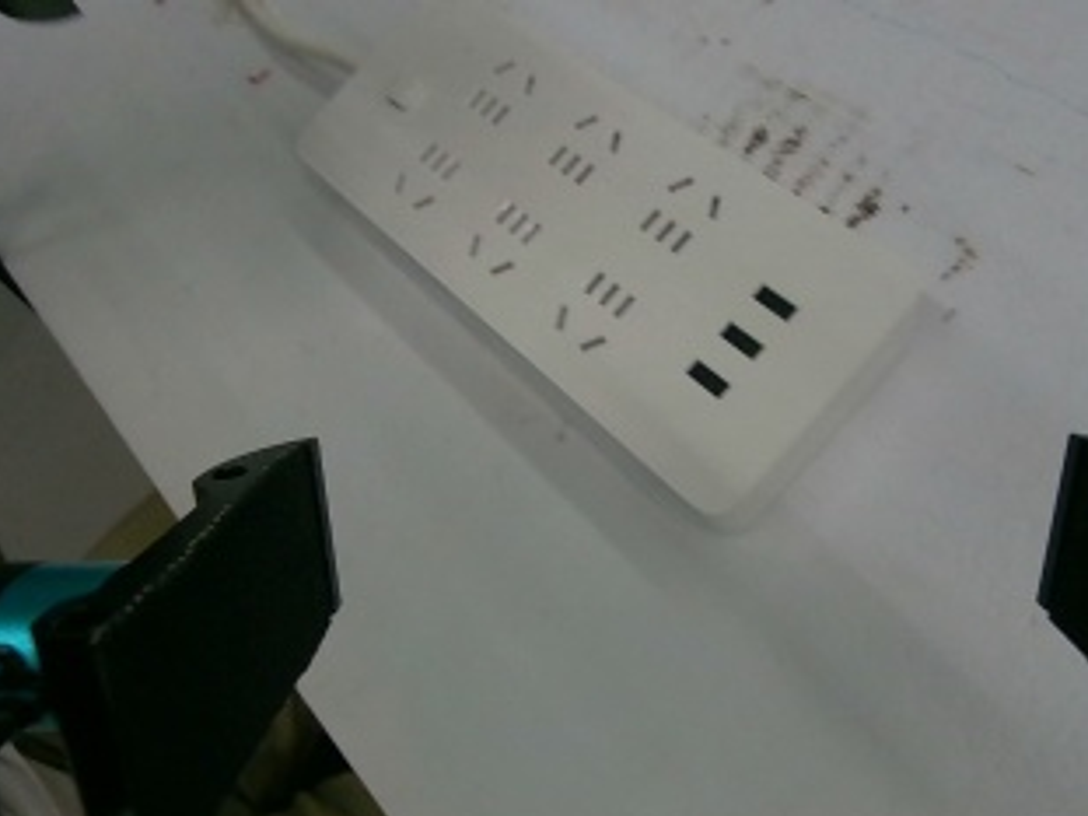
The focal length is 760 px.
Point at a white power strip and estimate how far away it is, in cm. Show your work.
Position in the image: (610, 257)
Opposite edges: (512, 343), (684, 131)
Size in pixels = √((684 - 512)² + (343 - 131)²) = 273 px
True size ≈ 8.4 cm
Depth = focal length × true size / size in pixels = 760 × 8.4 / 273 = 23.4 cm
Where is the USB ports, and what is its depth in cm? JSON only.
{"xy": [739, 341], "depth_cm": 20.9}
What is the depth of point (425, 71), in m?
0.272
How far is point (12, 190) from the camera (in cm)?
37.1
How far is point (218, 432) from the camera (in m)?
0.289
